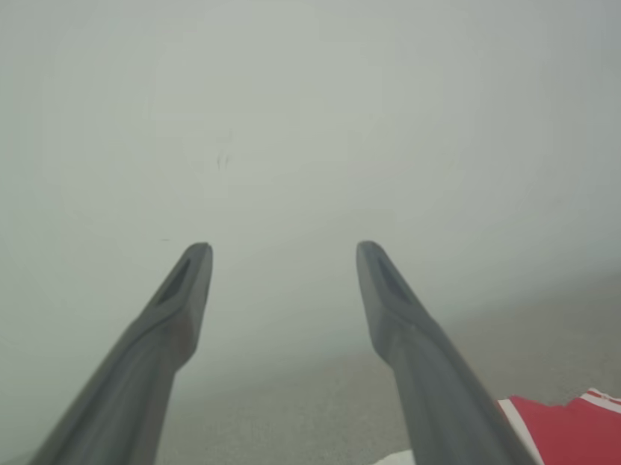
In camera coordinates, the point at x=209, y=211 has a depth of 52 centimetres.
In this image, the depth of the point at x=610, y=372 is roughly 34 centimetres.
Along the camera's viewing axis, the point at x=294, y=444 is 33 centimetres out.
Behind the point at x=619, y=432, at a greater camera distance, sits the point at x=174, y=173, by 23 centimetres.
